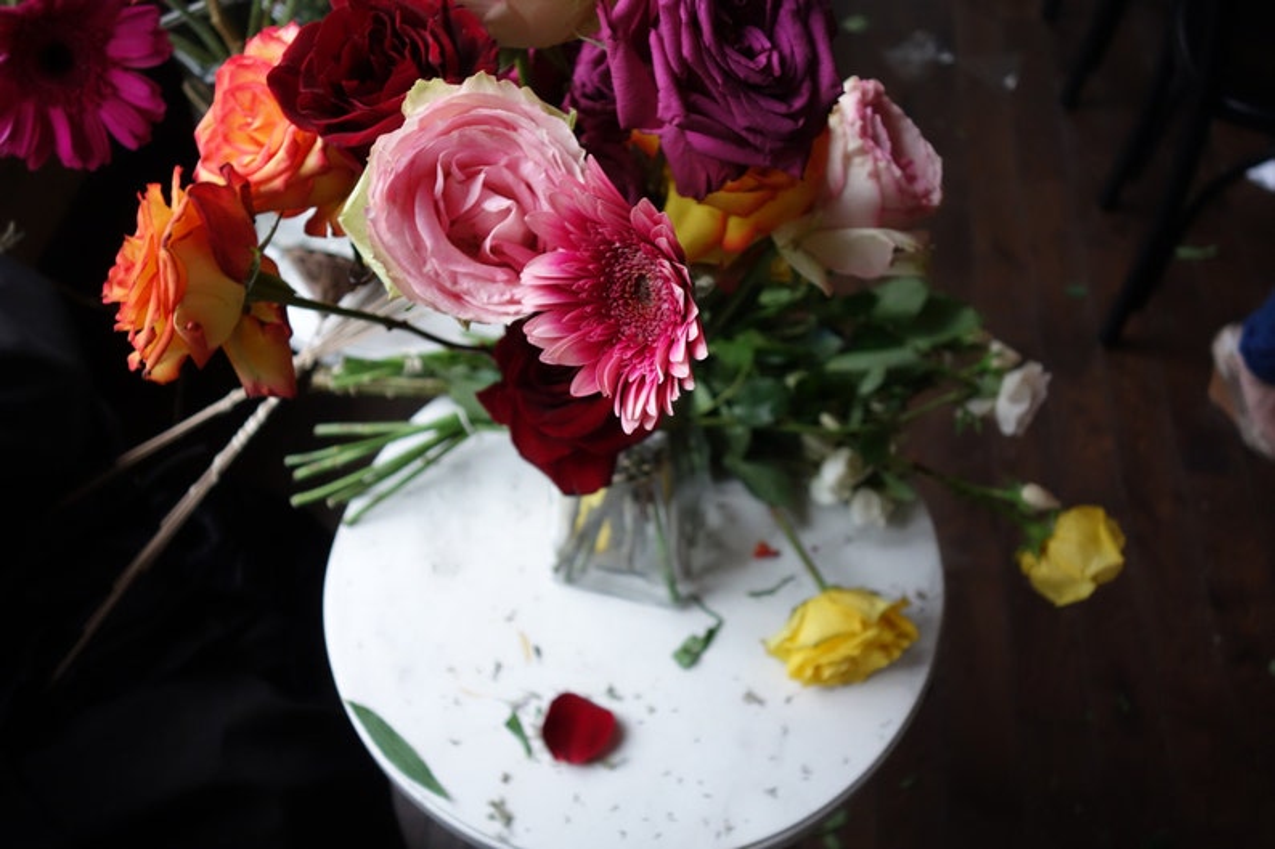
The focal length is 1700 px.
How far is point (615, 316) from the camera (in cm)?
67.0
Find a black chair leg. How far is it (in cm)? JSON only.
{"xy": [1163, 225], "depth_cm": 165.8}
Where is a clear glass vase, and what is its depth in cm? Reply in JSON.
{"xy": [639, 522], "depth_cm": 101.9}
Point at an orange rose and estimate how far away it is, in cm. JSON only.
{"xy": [198, 289], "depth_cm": 67.8}
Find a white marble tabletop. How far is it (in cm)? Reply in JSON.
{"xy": [541, 636], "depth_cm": 105.6}
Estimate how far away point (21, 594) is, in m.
1.15
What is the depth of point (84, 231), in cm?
140.6
